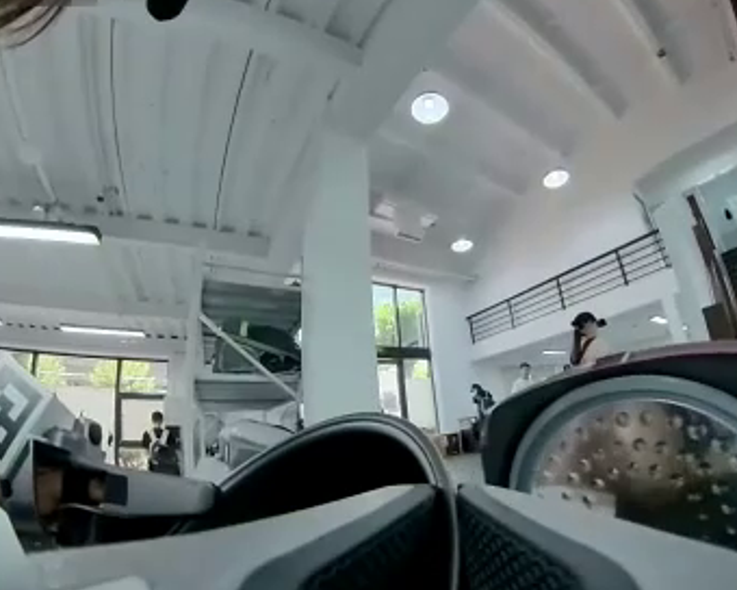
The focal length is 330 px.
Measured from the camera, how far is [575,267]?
17.611ft

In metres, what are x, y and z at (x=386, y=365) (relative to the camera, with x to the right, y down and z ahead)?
(0.375, 1.542, 7.126)

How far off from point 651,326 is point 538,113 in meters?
4.016

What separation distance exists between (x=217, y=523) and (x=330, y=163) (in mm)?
1622

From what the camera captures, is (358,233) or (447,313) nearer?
(358,233)

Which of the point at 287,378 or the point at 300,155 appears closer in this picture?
the point at 287,378

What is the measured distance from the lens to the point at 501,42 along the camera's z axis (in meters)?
3.589

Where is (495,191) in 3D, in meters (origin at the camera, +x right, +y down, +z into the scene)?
(2.496, -2.151, 6.212)

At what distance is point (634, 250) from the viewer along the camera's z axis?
4.427 meters

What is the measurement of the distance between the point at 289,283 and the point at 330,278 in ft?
0.908

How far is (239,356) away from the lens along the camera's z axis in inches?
54.01

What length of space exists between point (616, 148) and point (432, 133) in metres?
3.413

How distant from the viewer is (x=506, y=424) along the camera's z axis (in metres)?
0.247

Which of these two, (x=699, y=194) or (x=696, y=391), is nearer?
(x=696, y=391)

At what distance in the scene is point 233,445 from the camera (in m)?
1.245

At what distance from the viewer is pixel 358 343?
51.13 inches

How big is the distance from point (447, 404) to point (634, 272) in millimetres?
4583

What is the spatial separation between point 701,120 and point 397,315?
7159 millimetres

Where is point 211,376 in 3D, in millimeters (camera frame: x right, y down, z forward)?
(-642, 314, 1295)

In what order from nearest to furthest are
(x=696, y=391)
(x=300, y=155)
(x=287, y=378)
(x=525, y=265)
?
(x=696, y=391)
(x=287, y=378)
(x=300, y=155)
(x=525, y=265)

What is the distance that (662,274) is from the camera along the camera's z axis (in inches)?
153.50

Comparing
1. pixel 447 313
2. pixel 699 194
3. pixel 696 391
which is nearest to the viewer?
pixel 696 391

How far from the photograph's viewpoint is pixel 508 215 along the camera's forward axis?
6858mm
